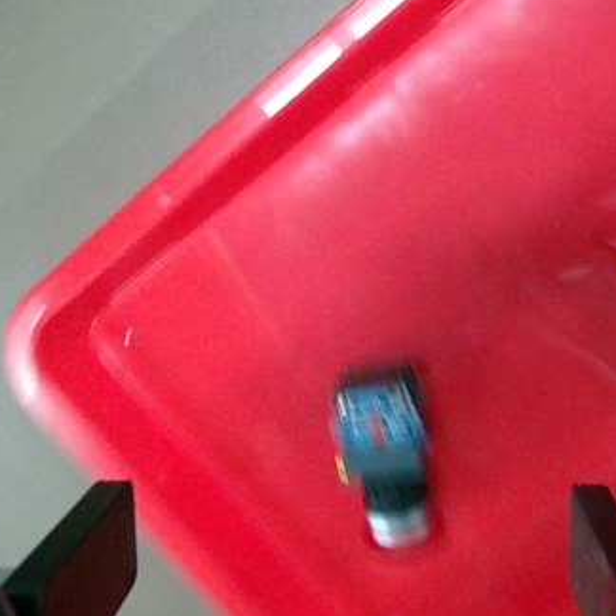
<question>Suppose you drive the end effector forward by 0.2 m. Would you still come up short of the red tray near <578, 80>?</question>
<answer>no</answer>
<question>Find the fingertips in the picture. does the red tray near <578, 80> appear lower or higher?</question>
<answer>higher</answer>
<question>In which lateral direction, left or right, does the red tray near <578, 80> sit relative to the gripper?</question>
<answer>right</answer>
